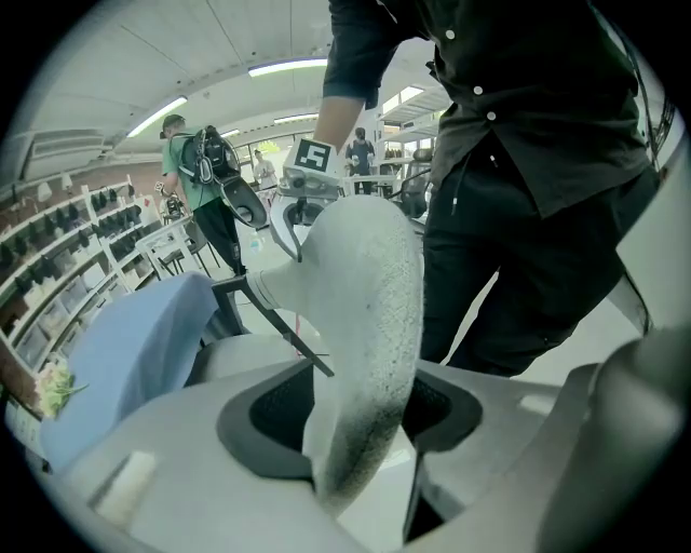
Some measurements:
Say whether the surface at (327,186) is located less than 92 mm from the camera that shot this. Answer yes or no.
no
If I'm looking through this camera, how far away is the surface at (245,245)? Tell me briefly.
Looks like 2442 mm.
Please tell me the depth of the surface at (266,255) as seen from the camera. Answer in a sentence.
The surface at (266,255) sits about 2103 mm away.
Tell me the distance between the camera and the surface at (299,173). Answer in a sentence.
It's 201 mm away.
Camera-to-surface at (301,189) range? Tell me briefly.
218 mm.
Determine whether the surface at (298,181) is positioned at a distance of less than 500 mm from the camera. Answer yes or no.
yes
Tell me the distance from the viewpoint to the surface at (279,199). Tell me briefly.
216 mm, roughly.
